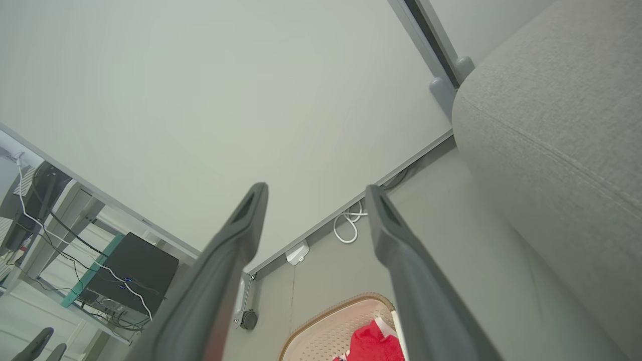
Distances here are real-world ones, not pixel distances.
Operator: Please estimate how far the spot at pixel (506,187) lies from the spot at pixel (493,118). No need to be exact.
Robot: 9 centimeters
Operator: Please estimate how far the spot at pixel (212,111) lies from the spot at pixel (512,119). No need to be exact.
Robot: 64 centimeters
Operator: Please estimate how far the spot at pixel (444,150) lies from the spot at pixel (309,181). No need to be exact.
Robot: 45 centimeters
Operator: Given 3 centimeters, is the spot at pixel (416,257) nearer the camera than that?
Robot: no
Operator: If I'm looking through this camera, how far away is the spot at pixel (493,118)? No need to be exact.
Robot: 29 centimeters
